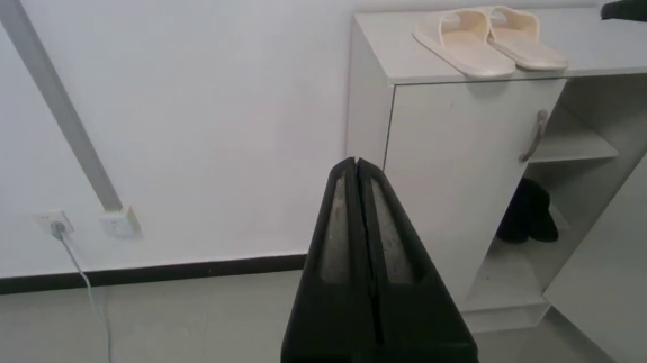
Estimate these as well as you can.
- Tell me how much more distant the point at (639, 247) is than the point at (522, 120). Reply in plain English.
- Relative to the point at (522, 120), the point at (639, 247) is further back by 13.1 cm.
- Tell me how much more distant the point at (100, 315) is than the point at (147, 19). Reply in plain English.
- Relative to the point at (147, 19), the point at (100, 315) is further back by 33.6 cm.
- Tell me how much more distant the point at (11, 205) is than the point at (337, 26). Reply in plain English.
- Relative to the point at (337, 26), the point at (11, 205) is further back by 14.2 cm.
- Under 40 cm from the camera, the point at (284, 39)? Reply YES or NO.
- NO
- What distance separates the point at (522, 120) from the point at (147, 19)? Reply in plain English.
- The straight-line distance between the point at (522, 120) and the point at (147, 19) is 63.5 cm.
